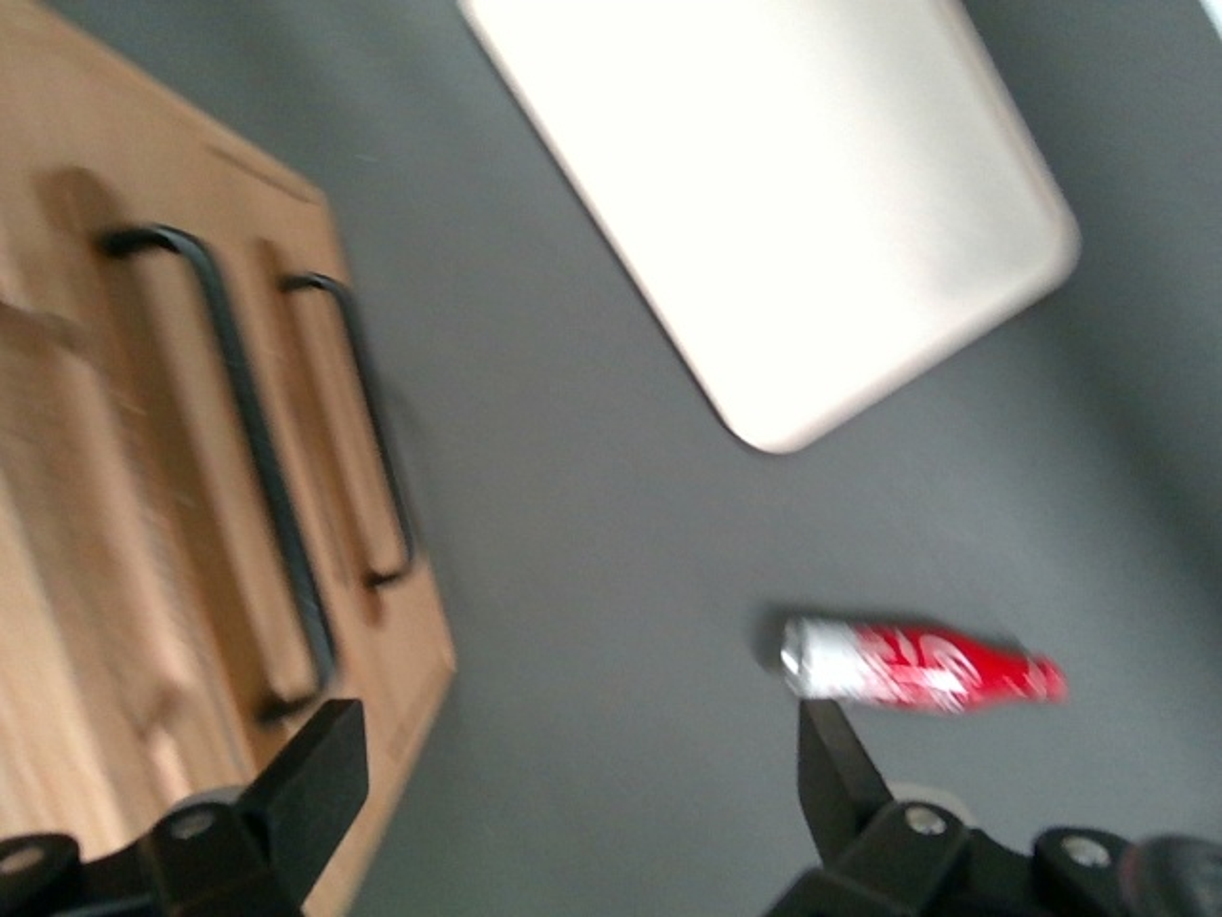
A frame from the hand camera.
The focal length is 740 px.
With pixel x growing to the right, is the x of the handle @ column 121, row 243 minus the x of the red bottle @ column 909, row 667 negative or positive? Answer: negative
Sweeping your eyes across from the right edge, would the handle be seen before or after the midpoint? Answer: after
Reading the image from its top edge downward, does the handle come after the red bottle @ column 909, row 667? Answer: no
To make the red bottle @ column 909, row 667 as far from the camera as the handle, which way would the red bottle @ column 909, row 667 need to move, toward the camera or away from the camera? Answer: toward the camera
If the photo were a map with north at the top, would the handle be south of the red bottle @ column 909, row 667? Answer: no
